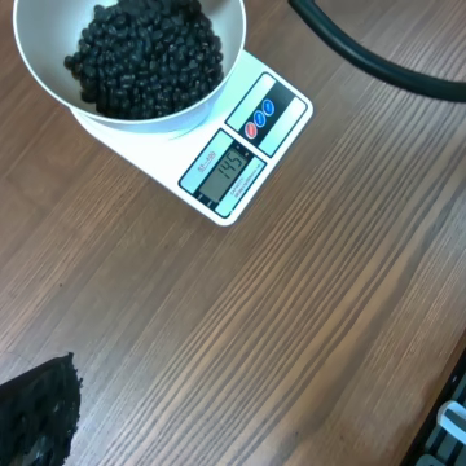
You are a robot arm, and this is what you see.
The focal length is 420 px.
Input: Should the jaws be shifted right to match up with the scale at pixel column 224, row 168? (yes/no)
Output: No.
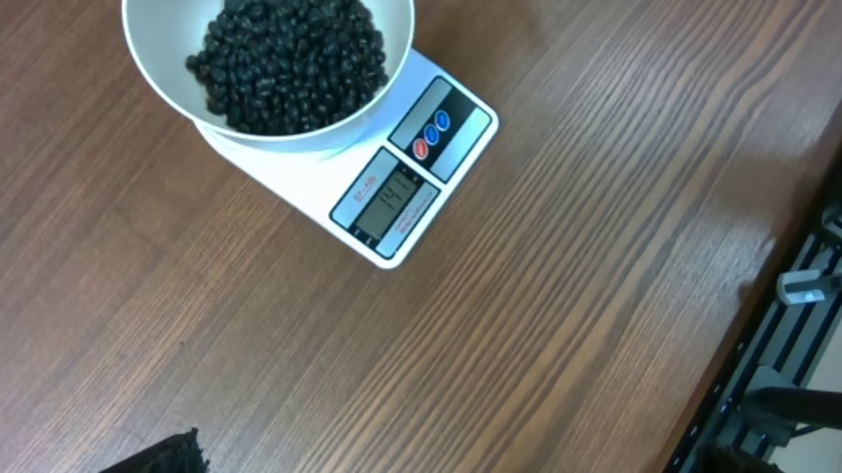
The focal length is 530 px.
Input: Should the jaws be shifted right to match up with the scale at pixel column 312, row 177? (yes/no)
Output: No.
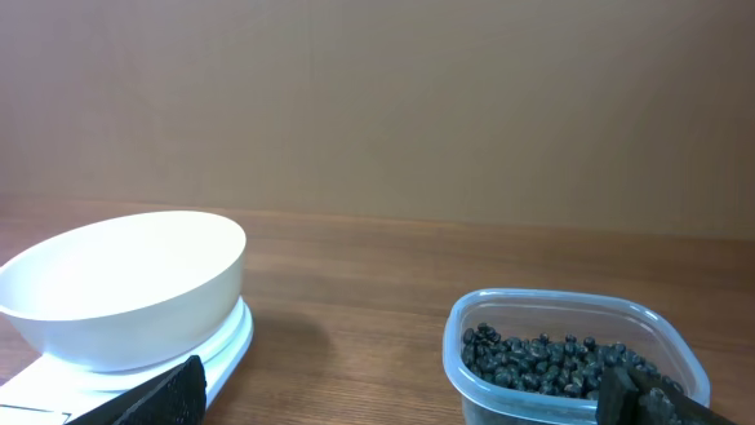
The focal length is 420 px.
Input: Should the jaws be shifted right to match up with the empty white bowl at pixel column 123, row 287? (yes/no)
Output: No.
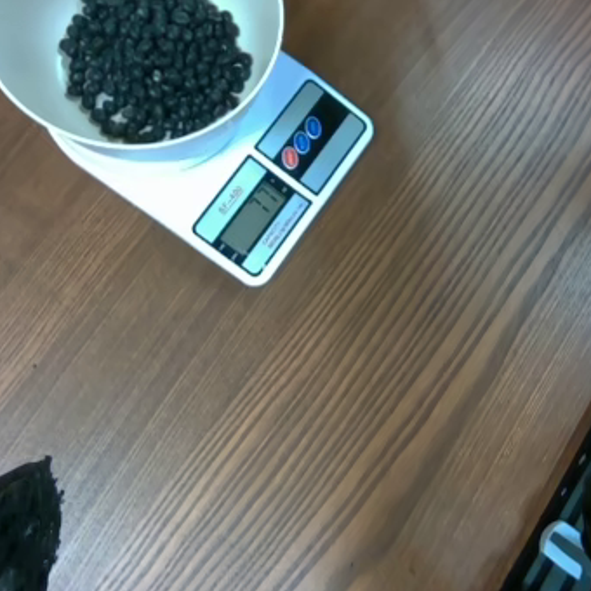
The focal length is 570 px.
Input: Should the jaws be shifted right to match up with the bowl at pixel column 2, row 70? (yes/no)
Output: No.
